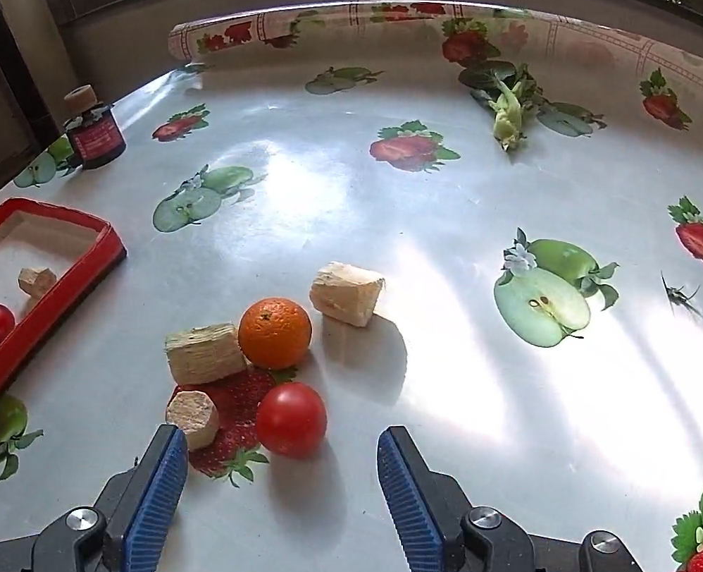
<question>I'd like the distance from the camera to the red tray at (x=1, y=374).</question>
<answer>Somewhere near 0.204 m.</answer>
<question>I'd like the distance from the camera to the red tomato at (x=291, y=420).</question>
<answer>Somewhere near 0.171 m.</answer>
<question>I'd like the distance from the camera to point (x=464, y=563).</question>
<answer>Somewhere near 0.069 m.</answer>
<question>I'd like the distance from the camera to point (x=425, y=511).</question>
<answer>Somewhere near 0.080 m.</answer>
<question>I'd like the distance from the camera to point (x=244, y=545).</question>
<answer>Somewhere near 0.156 m.</answer>
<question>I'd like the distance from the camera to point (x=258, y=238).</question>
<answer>Somewhere near 0.290 m.</answer>
